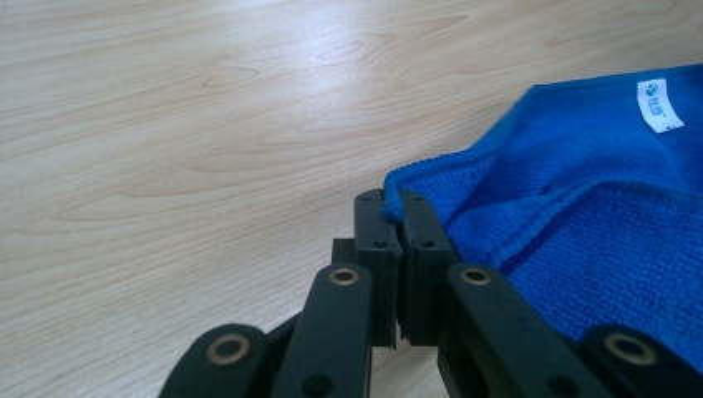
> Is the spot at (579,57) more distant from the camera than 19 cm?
Yes.
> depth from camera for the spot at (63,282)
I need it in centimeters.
It's roughly 12.6 cm from the lens.
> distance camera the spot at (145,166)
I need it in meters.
I'd say 0.157 m.
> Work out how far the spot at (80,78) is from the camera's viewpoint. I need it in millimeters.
181 mm.
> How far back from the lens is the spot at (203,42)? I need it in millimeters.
It's about 212 mm away.
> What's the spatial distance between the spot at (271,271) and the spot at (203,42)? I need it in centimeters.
I get 15.2 cm.
